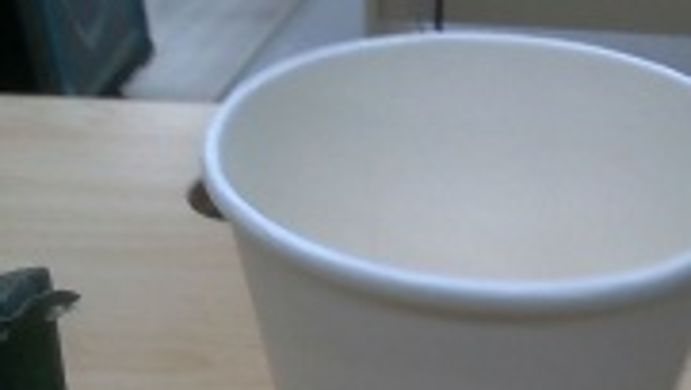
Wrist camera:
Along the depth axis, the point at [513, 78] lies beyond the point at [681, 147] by 1 inch.
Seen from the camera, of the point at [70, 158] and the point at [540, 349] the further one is the point at [70, 158].
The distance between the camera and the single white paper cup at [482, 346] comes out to 4 inches.
